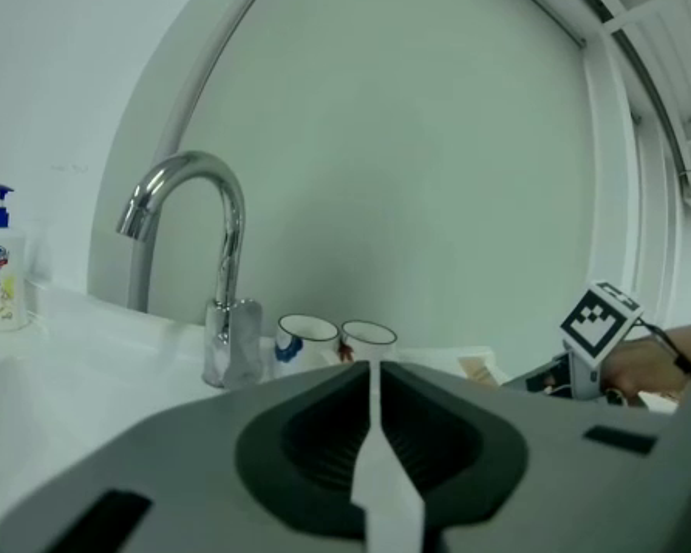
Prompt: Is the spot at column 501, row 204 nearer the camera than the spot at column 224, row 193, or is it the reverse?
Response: spot at column 224, row 193

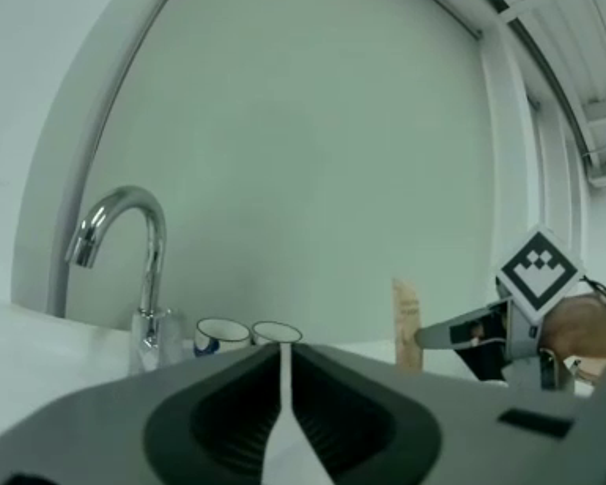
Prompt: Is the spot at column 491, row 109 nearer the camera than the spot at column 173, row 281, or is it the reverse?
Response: spot at column 173, row 281

